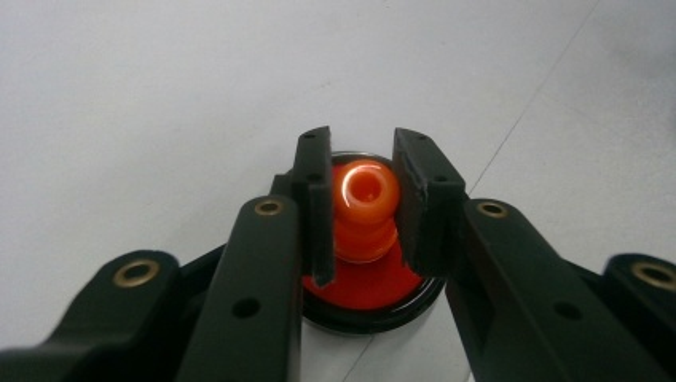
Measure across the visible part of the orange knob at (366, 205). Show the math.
Actual size ≈ 3.2 cm
Edges: (366, 159), (366, 261)
Apparent size = 261 - 159 = 102 px
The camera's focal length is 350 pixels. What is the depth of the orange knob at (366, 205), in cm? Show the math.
Depth = focal length * actual size / apparent size = 350 * 3.2 / 102 = 11.0 cm
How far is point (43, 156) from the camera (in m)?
0.13
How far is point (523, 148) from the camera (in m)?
0.17
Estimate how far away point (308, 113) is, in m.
0.16
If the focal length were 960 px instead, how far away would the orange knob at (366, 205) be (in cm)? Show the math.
Depth = focal length * actual size / apparent size = 960 * 3.2 / 102 = 30.1 cm
